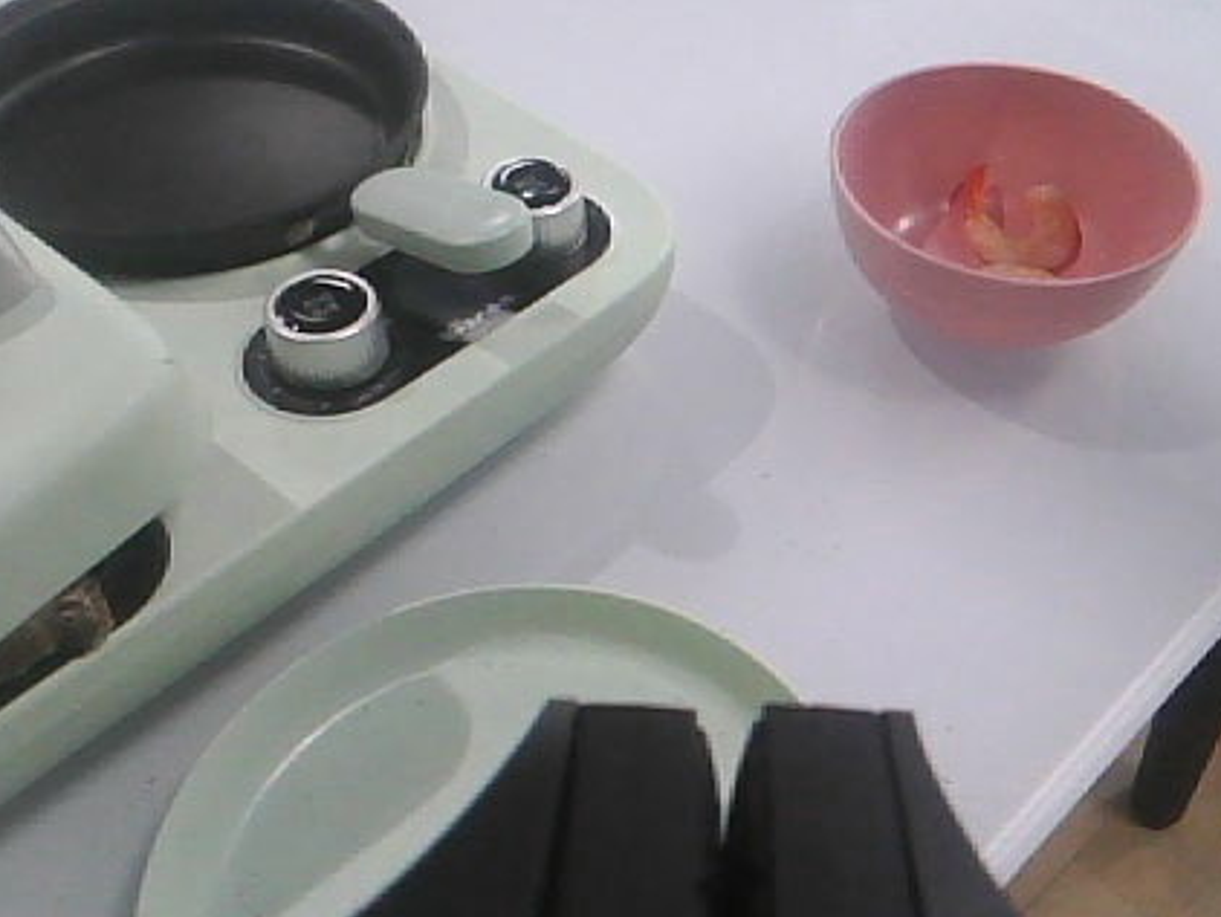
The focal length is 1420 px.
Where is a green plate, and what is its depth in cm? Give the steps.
Location: (296, 814)
Opposite edges: (140, 884), (722, 634)
Span in the image = √((722 − 140)² + (884 − 634)²) = 633 px
Real span ≈ 16.5 cm
Distance = focal length × real span / span in the image = 1420 × 16.5 / 633 = 37.0 cm
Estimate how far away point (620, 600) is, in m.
0.418
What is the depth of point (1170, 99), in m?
0.658
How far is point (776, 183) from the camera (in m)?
0.599
